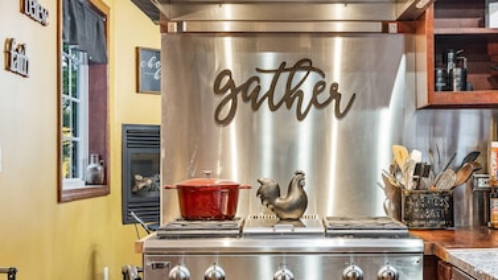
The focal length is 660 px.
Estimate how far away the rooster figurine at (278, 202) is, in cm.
258.6
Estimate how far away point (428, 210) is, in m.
2.611
